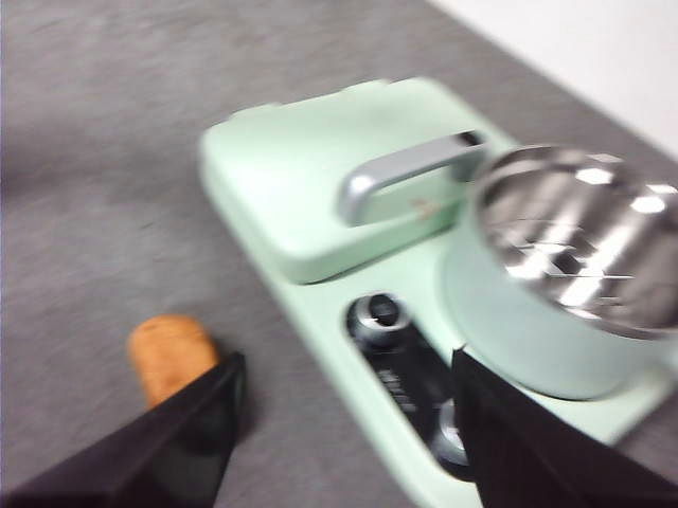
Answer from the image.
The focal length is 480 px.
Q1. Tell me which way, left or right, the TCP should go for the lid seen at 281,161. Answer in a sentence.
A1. Relative to the gripper, the lid seen at 281,161 is on the left.

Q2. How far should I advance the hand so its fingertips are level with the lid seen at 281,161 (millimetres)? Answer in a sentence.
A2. The axial distance from the jaws to the lid seen at 281,161 is 276 millimetres.

